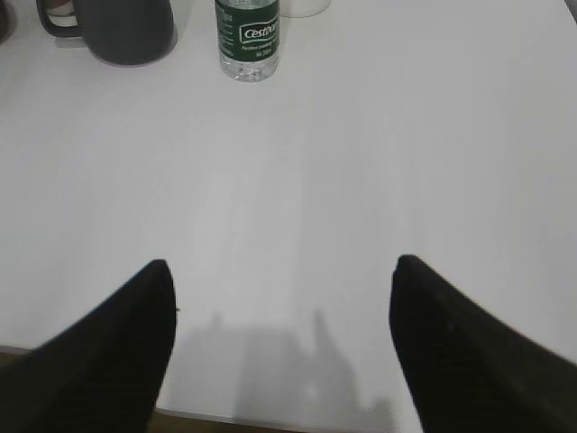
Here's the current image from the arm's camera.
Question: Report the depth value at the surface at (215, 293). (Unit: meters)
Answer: Roughly 0.30 m

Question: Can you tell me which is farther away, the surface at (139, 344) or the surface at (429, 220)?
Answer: The surface at (429, 220)

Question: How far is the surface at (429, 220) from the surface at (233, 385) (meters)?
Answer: Roughly 0.18 m

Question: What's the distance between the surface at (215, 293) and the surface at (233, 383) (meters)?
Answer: Roughly 0.06 m

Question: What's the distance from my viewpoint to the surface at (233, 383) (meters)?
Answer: Roughly 0.26 m

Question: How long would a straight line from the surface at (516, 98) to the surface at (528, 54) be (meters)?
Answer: Roughly 0.07 m

